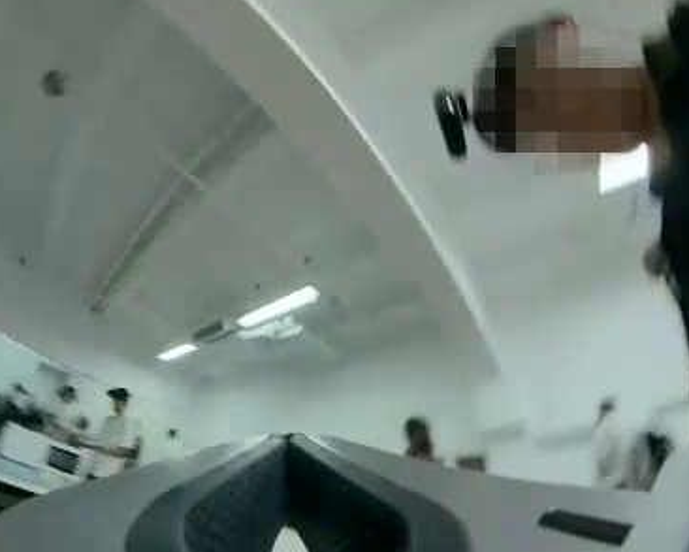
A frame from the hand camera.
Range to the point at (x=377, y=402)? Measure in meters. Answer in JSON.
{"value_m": 3.50}
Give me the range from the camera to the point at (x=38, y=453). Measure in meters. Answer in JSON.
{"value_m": 1.03}
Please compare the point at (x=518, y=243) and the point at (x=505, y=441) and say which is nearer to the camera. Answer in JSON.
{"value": "point at (x=505, y=441)"}
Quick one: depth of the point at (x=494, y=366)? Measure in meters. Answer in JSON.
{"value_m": 2.46}
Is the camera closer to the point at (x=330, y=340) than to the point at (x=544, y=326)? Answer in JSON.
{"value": false}
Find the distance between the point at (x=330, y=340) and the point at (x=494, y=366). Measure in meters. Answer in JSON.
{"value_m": 2.49}
